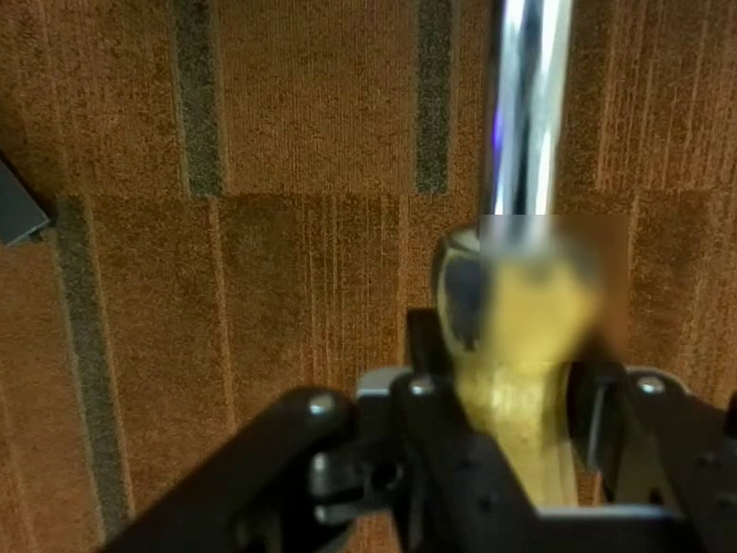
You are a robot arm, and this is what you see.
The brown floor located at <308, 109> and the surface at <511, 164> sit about 85.6 cm from each other.
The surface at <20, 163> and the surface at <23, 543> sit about 65.8 cm from each other.
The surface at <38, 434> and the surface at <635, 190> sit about 100.2 cm from each other.
